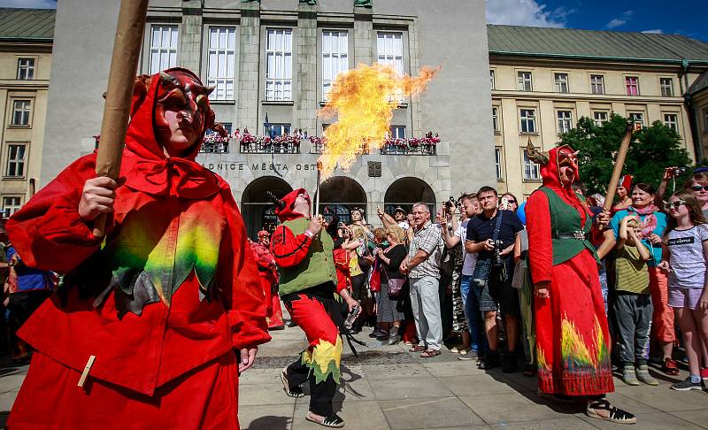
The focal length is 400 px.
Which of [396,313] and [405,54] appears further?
[405,54]

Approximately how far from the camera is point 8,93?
32219mm

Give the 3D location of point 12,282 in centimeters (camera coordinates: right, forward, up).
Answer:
(-552, 648, -110)

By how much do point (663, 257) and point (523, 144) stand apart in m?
31.4

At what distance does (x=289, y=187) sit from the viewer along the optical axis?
20938mm

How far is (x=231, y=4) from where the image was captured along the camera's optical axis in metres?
24.2

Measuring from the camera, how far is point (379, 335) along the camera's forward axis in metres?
8.10

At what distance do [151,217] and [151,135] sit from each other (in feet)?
1.28

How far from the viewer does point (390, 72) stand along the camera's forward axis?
16844 millimetres

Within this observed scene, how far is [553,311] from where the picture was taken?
3900 millimetres

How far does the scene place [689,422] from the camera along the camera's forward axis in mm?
3430

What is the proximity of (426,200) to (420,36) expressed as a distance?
435 inches

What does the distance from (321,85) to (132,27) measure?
23.8 m

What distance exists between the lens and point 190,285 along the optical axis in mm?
1743

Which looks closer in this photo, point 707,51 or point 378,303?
point 378,303

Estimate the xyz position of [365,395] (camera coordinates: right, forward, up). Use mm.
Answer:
(121, 4371, -1965)

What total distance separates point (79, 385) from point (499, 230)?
522 centimetres

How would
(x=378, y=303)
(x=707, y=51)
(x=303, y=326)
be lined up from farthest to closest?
1. (x=707, y=51)
2. (x=378, y=303)
3. (x=303, y=326)

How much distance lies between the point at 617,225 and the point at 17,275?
9.07 metres

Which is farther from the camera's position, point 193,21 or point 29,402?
point 193,21

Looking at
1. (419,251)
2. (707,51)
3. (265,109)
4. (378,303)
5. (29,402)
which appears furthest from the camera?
(707,51)

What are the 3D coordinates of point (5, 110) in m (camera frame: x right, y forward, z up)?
(-27.90, 32.09, 8.40)

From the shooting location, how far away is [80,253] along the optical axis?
1.49m
